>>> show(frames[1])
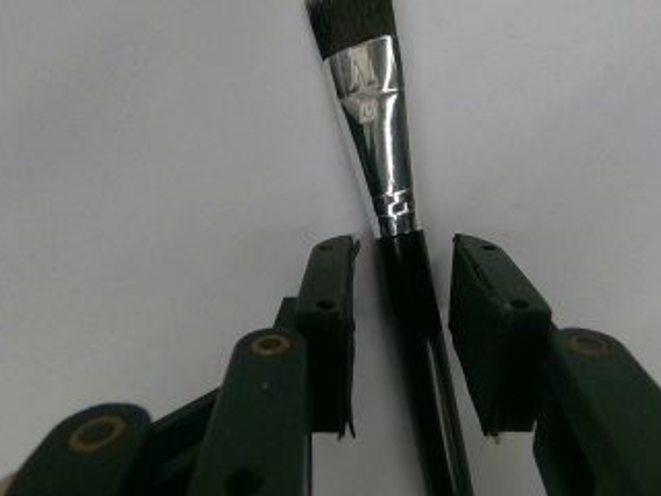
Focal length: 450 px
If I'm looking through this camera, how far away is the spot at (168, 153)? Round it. 12 cm
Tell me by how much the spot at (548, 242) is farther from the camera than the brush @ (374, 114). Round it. 2 cm
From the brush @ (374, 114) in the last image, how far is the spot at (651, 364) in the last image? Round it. 10 cm
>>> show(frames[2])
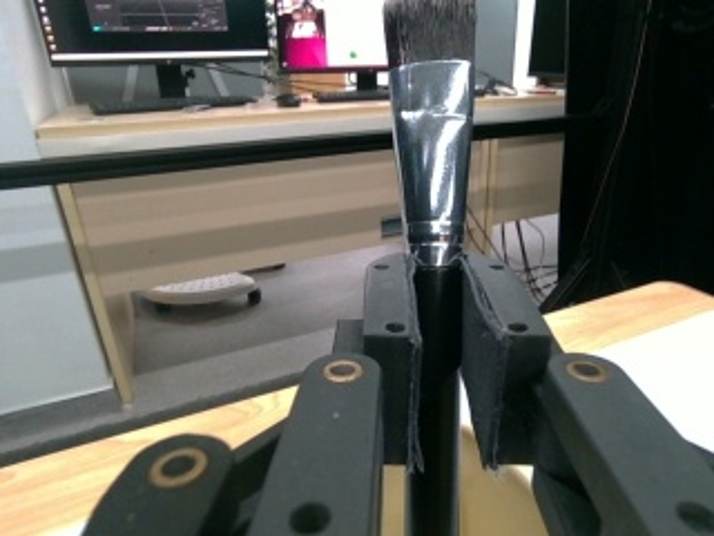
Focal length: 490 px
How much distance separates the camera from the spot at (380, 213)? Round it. 145 cm
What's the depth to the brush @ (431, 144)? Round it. 10 cm
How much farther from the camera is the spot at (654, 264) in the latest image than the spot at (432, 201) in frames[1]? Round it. 132 cm
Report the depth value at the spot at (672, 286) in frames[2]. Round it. 54 cm
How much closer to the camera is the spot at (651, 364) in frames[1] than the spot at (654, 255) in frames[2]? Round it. 131 cm
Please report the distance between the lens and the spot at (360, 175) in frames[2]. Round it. 138 cm
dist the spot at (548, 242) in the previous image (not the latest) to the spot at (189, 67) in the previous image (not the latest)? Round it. 10 cm
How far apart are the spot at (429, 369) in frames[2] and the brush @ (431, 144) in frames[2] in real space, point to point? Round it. 5 cm
